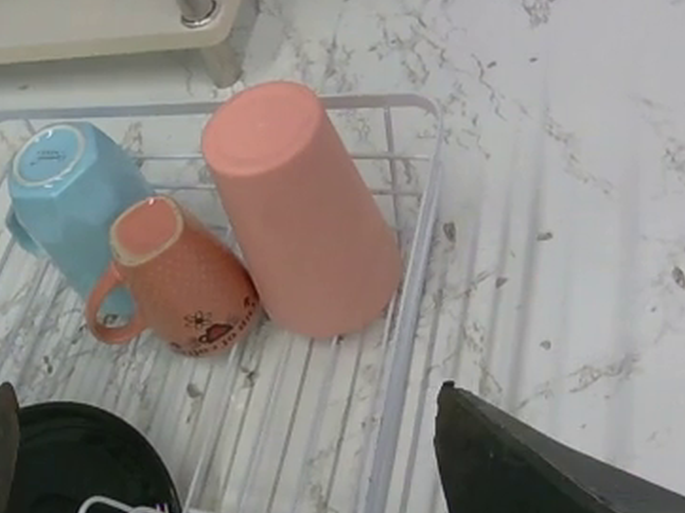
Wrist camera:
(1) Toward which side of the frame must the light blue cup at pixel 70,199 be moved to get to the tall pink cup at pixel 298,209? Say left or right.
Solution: Right
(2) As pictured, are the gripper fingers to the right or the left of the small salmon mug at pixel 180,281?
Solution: Right
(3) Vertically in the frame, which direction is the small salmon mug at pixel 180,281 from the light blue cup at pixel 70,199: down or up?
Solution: Down
